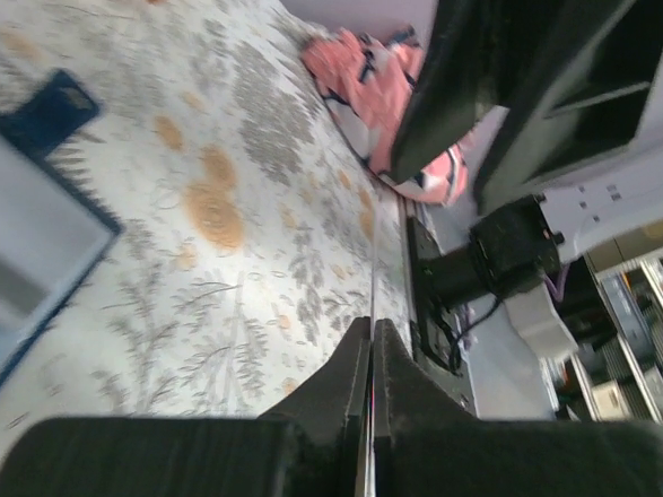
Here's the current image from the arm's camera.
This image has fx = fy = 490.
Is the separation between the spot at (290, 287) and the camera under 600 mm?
yes

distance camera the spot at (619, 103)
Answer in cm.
Approximately 16.7 cm.

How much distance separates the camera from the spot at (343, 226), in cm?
Around 44.6 cm.

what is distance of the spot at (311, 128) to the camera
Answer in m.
About 0.484 m from the camera.

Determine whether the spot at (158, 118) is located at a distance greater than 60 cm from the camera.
no

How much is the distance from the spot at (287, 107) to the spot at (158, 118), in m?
Roughly 0.176 m in a straight line.

